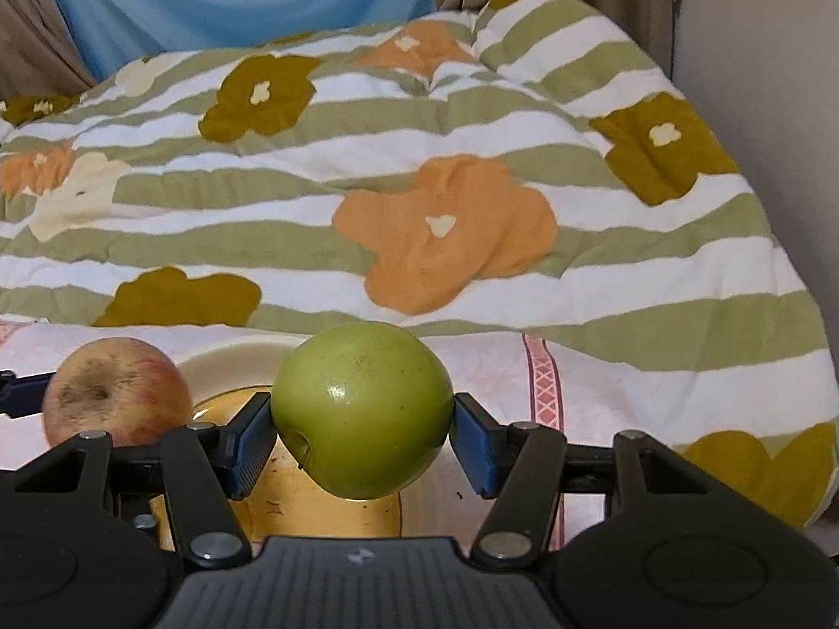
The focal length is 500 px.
For the green apple at (x=360, y=399), the width is 4.6 cm.
Depth comparison of the green apple at (x=360, y=399) and the flowered quilt at (x=500, y=167): the farther is the flowered quilt.
The estimated distance from the green apple at (x=360, y=399) to the flowered quilt at (x=500, y=167) is 57.2 cm.
